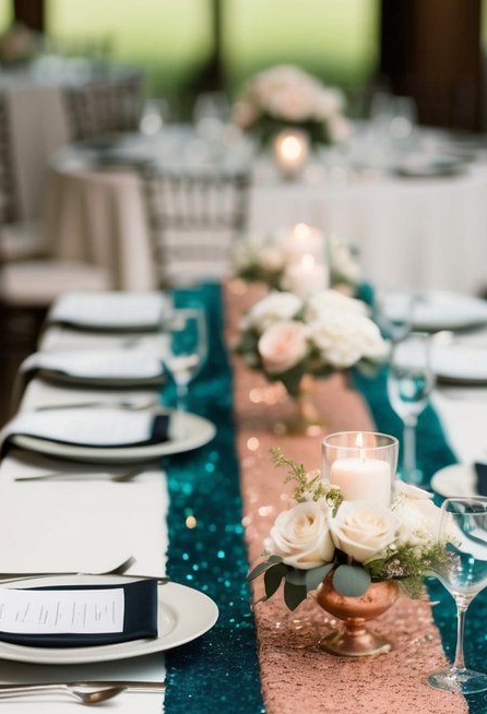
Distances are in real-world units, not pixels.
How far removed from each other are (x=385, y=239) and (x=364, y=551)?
4.13 metres

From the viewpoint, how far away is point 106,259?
6037 mm

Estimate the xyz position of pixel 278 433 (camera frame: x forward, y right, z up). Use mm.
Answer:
(2835, 62, -134)

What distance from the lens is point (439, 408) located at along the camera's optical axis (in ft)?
9.76

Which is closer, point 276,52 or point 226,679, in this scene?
point 226,679

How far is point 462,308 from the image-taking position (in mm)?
3644

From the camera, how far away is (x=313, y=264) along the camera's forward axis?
10.2ft

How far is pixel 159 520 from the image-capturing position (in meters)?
2.38

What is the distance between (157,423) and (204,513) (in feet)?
1.22

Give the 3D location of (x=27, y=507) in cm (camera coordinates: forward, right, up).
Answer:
(242, -32, -22)

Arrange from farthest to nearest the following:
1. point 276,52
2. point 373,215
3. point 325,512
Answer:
point 276,52
point 373,215
point 325,512

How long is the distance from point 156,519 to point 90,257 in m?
3.83

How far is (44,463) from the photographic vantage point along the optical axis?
8.69 ft

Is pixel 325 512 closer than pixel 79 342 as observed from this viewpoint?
Yes

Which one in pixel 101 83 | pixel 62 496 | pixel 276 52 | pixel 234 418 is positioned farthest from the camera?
pixel 276 52

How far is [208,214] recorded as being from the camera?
20.3 ft

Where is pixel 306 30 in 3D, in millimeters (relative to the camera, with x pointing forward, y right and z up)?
(10504, 404, 2091)

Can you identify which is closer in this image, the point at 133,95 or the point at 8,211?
the point at 8,211

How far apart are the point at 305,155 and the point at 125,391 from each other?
299 centimetres

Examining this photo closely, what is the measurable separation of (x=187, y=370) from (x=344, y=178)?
3295mm

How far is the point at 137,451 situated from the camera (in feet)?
8.56

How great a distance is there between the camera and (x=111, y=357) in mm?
3227

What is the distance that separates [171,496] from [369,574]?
0.75m
